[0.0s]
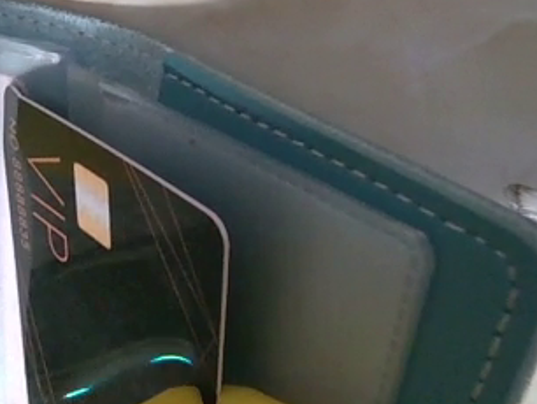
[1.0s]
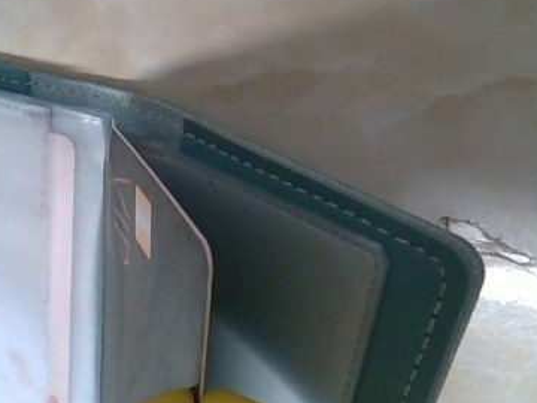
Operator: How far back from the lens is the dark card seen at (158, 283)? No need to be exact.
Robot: 11 centimetres.
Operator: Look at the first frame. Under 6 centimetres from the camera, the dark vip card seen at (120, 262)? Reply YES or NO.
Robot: NO.
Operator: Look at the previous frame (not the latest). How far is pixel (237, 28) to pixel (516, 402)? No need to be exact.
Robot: 7 centimetres.
